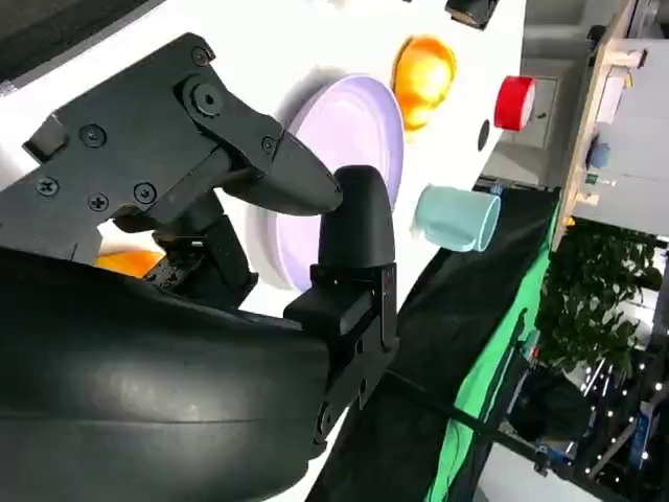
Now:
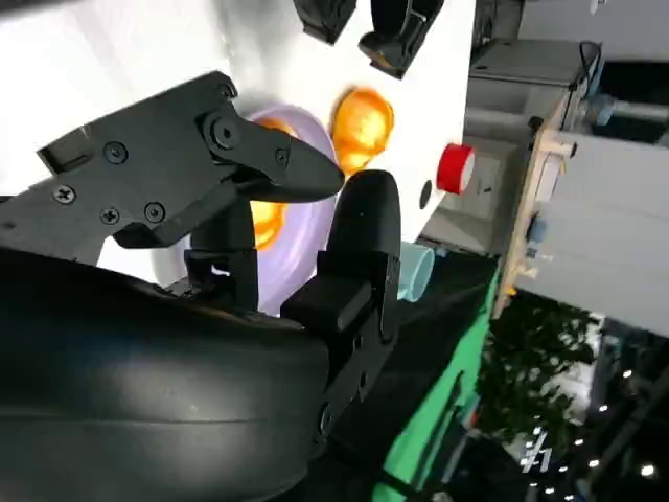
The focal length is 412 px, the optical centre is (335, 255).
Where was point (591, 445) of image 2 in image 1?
[653, 369]
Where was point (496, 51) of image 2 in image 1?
out of view
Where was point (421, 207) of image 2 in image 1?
[479, 149]
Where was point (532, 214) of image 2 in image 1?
[592, 138]
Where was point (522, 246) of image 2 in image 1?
[581, 172]
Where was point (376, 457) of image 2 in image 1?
[447, 395]
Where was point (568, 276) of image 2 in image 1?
[633, 200]
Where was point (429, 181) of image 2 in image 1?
[486, 121]
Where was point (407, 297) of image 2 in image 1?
[475, 248]
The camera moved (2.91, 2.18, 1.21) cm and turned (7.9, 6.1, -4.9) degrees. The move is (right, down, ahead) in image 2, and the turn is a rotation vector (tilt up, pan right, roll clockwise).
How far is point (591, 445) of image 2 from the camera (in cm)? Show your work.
In image 1: (653, 369)
Lens distortion: small
With the camera's turn undone = (653, 369) rotated by (-7.9, -6.1, 4.9) degrees = (589, 447)
Shift in x = 589 - 591 = -2 px, too small to triangulate
Depth by eye ≈ 450.9 cm
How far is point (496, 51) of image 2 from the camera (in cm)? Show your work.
In image 1: out of view, so can't triangulate
Depth by eye ≈ 243.6 cm
